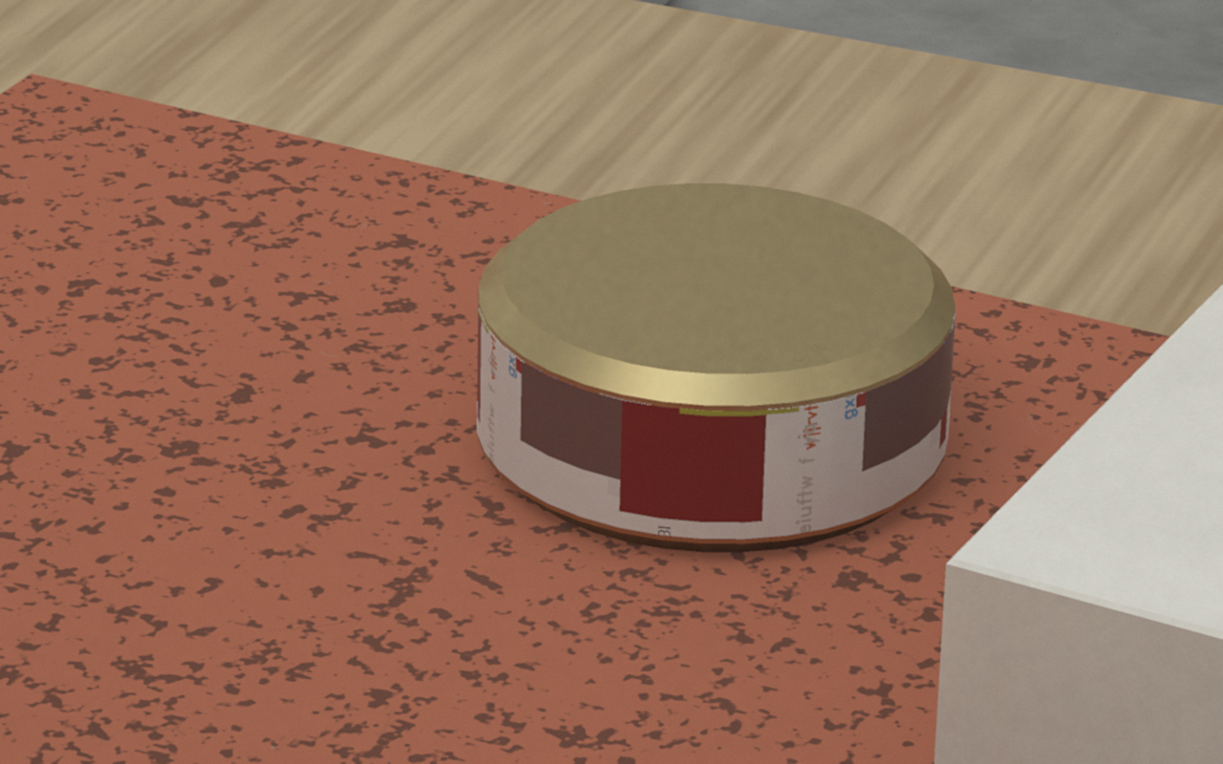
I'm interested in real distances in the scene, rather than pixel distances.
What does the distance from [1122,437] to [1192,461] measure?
13 mm

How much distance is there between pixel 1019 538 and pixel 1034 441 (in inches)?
5.16

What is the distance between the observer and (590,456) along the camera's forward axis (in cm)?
89.0

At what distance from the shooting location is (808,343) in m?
0.891

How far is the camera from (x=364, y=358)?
959 millimetres

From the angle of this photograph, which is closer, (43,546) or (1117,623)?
(1117,623)

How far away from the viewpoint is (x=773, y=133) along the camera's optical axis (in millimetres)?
1057

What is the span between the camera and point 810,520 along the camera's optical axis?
89.2 cm

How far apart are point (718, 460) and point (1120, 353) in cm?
11.6

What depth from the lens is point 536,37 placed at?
3.601 feet

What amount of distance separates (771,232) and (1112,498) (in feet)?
0.431

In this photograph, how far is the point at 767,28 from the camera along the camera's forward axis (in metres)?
1.105

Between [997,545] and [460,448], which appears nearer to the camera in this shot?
[997,545]

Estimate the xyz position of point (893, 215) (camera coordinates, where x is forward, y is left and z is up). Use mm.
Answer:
(1023, -56, 33)

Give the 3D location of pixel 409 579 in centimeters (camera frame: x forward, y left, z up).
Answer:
(88.5, 3.5, -3.4)

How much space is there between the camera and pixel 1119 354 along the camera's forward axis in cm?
96.7

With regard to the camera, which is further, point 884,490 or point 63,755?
point 884,490
